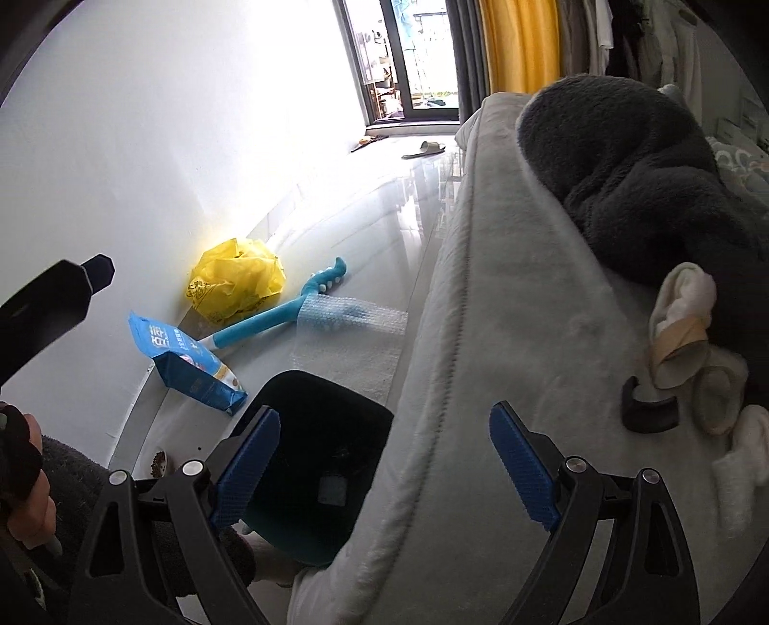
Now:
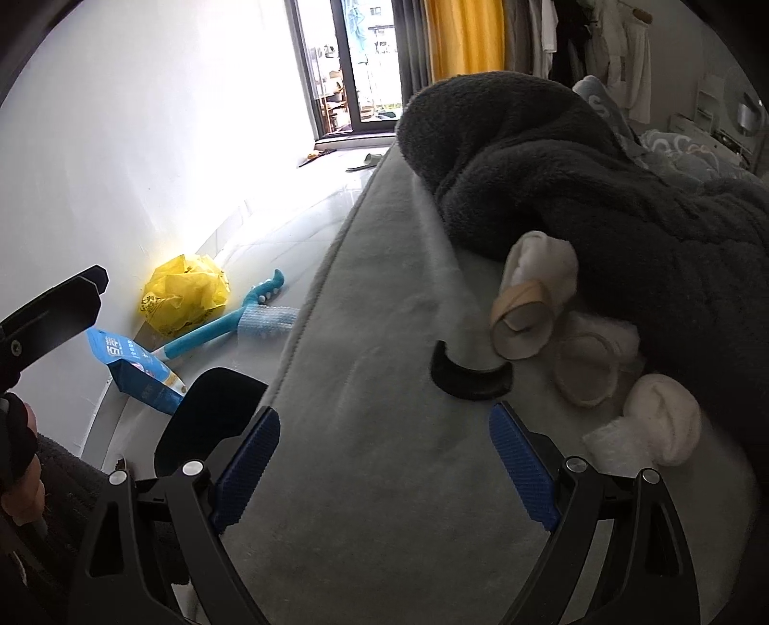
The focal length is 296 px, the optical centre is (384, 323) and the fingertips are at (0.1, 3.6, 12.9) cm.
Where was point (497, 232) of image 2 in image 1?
[645, 254]
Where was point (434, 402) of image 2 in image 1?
[618, 438]
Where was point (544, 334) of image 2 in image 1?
[693, 367]
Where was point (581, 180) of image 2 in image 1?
[727, 219]
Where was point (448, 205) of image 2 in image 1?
[597, 216]
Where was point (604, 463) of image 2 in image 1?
[727, 487]
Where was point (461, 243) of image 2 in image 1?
[603, 257]
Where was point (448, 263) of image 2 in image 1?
[601, 280]
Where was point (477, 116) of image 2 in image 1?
[620, 124]
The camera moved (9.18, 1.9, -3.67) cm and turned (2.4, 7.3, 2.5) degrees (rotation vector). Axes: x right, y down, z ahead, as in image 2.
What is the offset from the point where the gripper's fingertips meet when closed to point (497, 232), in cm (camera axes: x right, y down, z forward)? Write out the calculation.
In image 1: (645, 254)
Lens distortion: too large to triangulate
Estimated depth ≈ 22.9 cm
Right of the camera ≈ 9.6 cm
Down from the camera ≈ -7.7 cm
Offset = (right, down, depth) - fingertips = (9.6, -7.7, 22.9) - (0.1, 3.6, 12.9) = (9.5, -11.3, 10.0) cm
Is that point where the fingertips would close? no
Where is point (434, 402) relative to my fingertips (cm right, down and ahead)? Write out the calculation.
In image 1: (618, 438)
Lens distortion: too large to triangulate
Estimated depth ≈ 17.2 cm
Right of the camera ≈ 3.1 cm
Down from the camera ≈ 4.7 cm
Offset = (right, down, depth) - fingertips = (3.1, 4.7, 17.2) - (0.1, 3.6, 12.9) = (3.0, 1.1, 4.3) cm
Is that point where the fingertips would close? no
